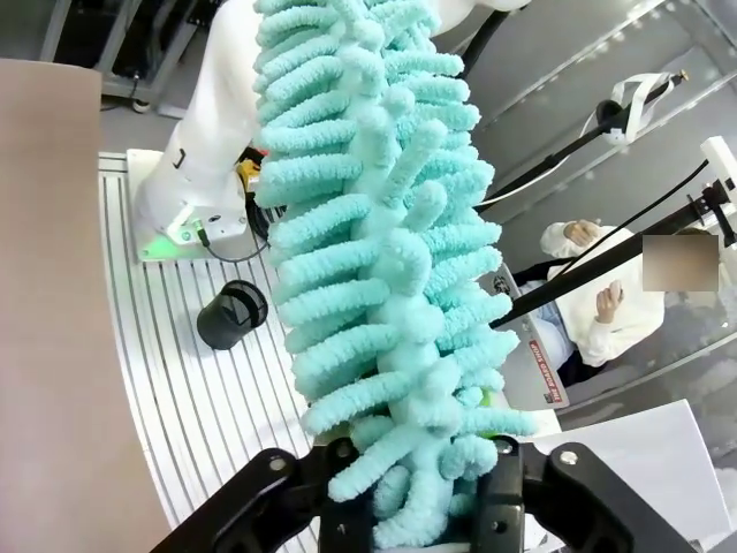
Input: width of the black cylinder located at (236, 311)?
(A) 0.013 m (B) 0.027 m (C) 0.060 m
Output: C
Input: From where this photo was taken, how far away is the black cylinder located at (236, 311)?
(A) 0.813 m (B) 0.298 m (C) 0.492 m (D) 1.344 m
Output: C
